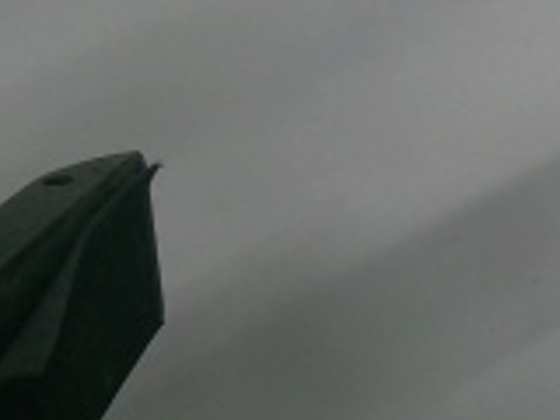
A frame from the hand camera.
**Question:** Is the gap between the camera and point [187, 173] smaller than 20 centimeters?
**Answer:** yes

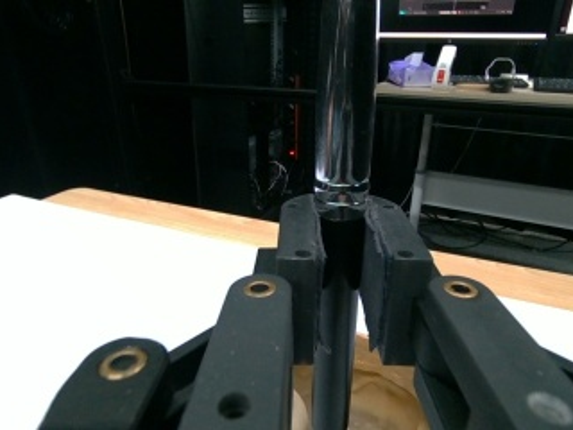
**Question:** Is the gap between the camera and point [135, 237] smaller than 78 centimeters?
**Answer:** yes

